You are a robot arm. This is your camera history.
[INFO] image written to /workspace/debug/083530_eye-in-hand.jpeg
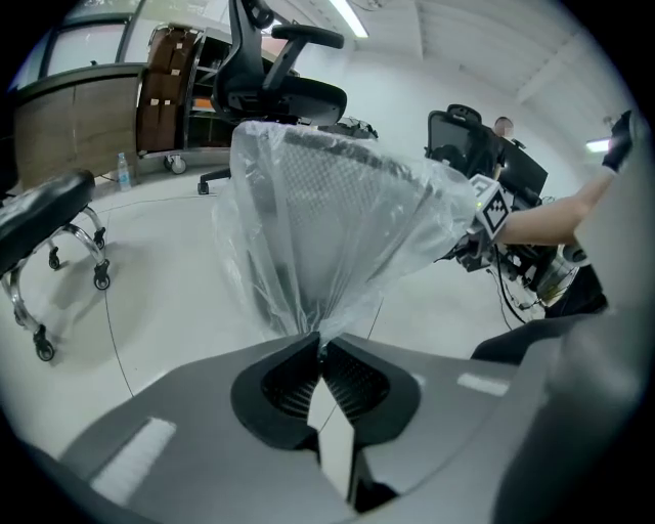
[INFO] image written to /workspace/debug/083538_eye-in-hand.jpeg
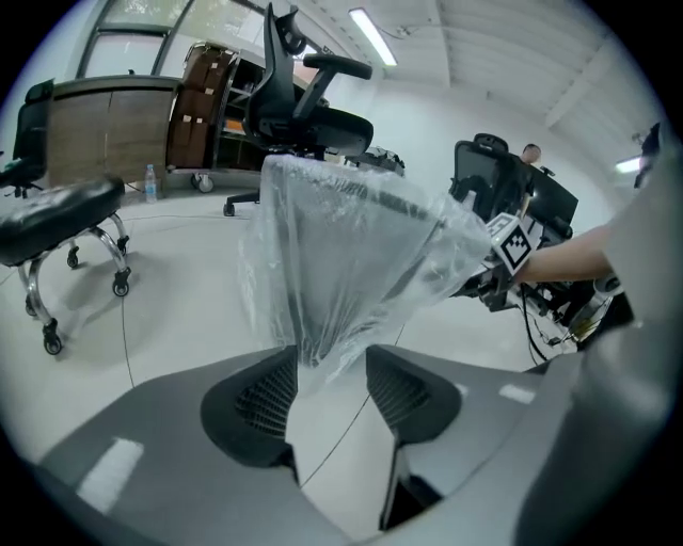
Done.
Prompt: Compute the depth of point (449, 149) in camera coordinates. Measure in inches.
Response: 76.9

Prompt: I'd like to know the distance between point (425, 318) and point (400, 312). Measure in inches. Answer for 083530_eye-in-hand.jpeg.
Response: 3.5

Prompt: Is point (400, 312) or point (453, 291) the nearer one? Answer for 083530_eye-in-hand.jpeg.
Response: point (400, 312)

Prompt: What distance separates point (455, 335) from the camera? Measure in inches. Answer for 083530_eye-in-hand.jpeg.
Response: 13.7

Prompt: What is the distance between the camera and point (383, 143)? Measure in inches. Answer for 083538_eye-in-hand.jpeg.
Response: 97.5

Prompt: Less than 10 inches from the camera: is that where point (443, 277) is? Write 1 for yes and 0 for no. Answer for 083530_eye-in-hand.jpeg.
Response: 0

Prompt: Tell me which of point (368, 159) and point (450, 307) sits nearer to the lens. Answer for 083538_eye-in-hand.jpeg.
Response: point (450, 307)

